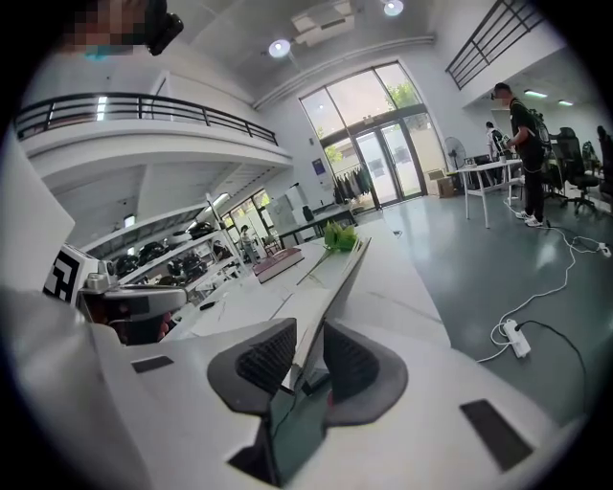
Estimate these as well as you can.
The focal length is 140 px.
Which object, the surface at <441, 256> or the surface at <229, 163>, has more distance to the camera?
The surface at <229, 163>

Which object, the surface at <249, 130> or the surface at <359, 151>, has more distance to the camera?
The surface at <359, 151>

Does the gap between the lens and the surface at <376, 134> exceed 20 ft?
Nope

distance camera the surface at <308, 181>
About 14.4 ft

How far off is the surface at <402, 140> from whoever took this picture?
About 11.0 ft

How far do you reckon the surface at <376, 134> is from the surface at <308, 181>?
About 8.5 ft

